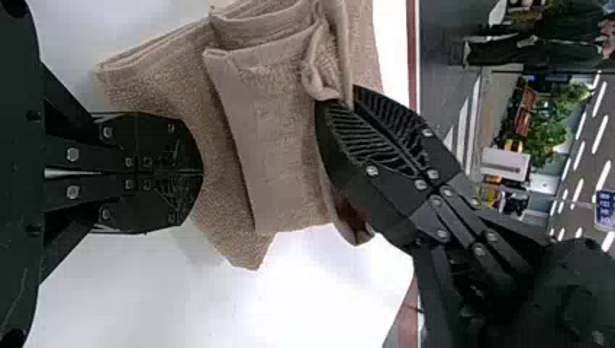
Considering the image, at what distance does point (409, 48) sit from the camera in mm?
2724

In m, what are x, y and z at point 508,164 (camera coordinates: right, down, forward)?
(4.192, -0.171, 6.515)

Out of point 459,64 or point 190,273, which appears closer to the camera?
point 190,273

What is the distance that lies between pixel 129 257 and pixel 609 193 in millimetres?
3512

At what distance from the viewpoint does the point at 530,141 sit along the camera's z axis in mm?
8630

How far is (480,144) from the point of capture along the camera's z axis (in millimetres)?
6728

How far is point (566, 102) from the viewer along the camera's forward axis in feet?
29.904

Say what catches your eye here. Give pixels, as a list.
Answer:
- towel (280, 145)

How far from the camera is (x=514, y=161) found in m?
6.458

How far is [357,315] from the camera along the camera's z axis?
1.758ft

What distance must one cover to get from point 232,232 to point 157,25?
0.147 m

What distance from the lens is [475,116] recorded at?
5768 mm

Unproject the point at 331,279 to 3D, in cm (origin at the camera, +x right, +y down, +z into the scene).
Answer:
(3.2, 14.3, 42.3)

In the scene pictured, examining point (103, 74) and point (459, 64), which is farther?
point (459, 64)

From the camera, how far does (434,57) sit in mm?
3335

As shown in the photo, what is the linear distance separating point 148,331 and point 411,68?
9.859 feet

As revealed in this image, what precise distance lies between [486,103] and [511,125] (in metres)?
3.235
